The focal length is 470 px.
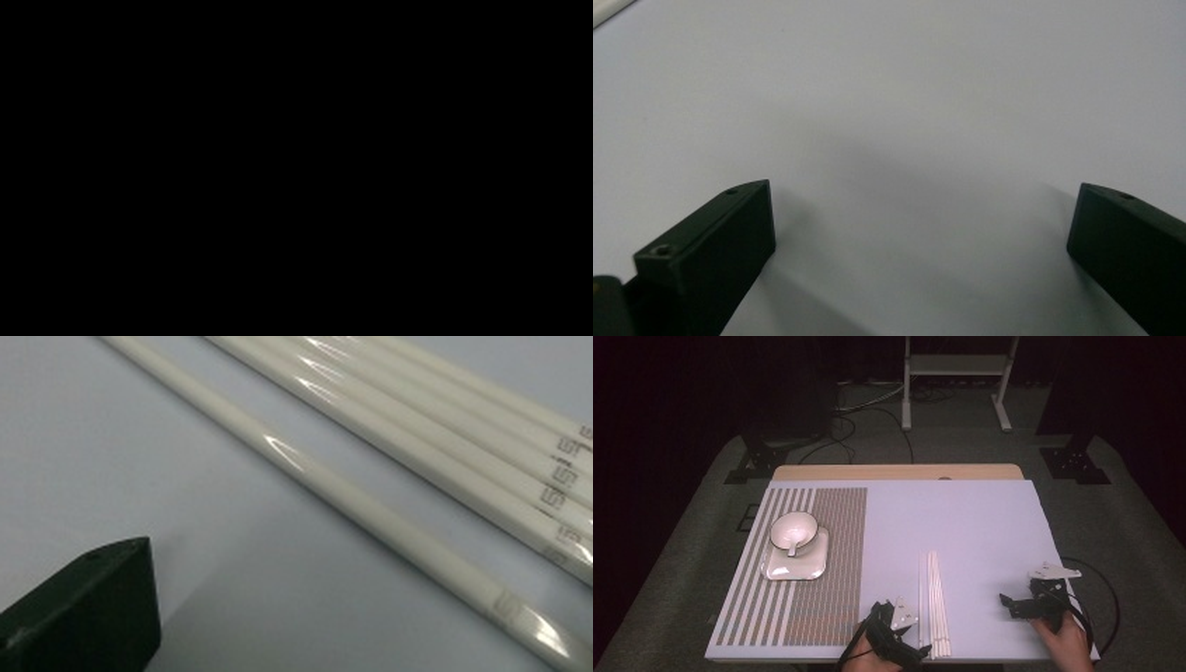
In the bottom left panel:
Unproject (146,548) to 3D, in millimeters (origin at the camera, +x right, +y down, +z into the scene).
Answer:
(-26, 8, 83)

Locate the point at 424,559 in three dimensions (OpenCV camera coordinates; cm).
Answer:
(3.0, 1.3, 10.6)

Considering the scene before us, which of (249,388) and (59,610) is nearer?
(59,610)

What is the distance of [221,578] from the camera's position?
0.106 meters

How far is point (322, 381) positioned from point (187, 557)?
6.0cm

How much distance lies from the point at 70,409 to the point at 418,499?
0.096 metres

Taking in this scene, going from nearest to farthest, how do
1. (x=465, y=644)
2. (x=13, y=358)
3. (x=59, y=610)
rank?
(x=59, y=610) < (x=465, y=644) < (x=13, y=358)

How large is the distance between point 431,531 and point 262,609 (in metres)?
0.044

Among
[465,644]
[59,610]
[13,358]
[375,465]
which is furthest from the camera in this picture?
[13,358]

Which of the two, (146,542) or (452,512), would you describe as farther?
(452,512)

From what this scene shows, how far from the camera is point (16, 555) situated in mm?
111

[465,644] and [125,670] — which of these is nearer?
[125,670]

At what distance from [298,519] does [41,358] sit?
0.296 feet

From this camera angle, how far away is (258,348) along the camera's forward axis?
138mm

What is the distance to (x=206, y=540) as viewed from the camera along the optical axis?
0.111m

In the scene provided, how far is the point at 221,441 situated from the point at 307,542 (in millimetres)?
37

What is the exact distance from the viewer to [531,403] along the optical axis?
123 mm

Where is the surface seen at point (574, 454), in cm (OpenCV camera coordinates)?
(7.1, -1.3, 11.2)

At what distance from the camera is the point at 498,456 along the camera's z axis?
0.115 meters

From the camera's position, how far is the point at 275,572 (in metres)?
0.106

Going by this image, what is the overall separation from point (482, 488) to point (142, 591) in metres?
0.080

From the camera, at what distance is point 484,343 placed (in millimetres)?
140

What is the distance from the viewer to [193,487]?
0.118m
